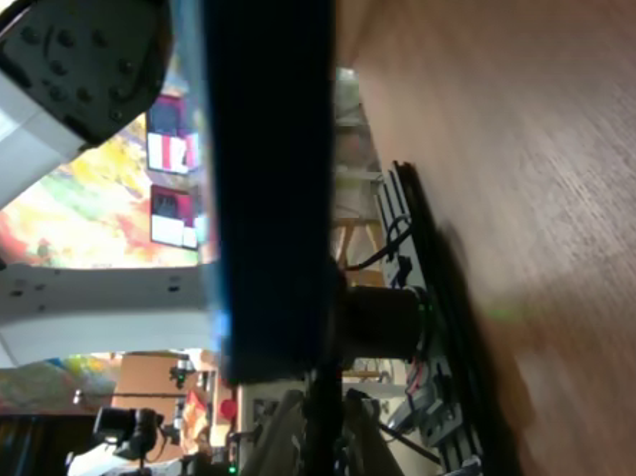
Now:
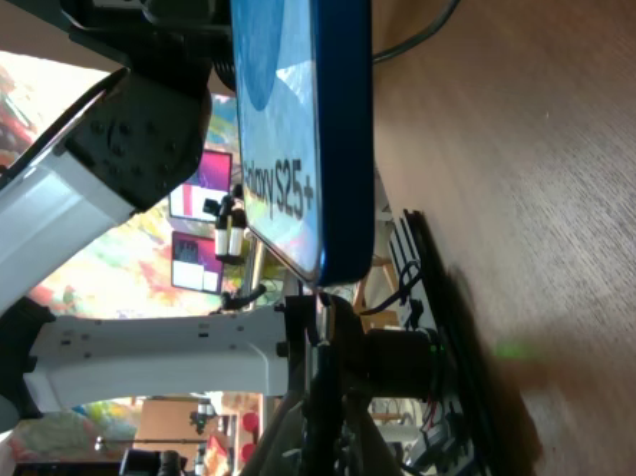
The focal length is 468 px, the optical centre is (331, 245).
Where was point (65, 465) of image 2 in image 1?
[44, 417]
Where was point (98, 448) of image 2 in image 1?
[77, 401]
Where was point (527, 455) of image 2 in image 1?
[518, 421]
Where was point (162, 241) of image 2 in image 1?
[141, 195]
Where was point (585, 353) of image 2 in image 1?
[589, 315]
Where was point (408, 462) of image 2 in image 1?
[391, 424]
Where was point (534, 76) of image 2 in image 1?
[548, 10]
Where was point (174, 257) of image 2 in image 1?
[153, 211]
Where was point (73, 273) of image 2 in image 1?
[47, 225]
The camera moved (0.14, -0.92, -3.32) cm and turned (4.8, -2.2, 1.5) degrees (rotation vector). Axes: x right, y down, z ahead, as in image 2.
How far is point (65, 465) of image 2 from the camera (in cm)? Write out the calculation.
Match in image 1: (44, 417)
Lens distortion: small
Corrected for the turn = (44, 417) rotated by (-4.8, 2.2, -1.5) degrees = (64, 466)
Shift in x = 64 − 65 = -1 px, too small to triangulate
Depth by eye ≈ 437.5 cm
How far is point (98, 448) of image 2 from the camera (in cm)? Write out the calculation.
Match in image 1: (77, 401)
Lens distortion: small
Corrected for the turn = (77, 401) rotated by (-4.8, 2.2, -1.5) degrees = (97, 449)
Shift in x = 97 − 98 = -1 px, too small to triangulate
Depth by eye ≈ 408.6 cm
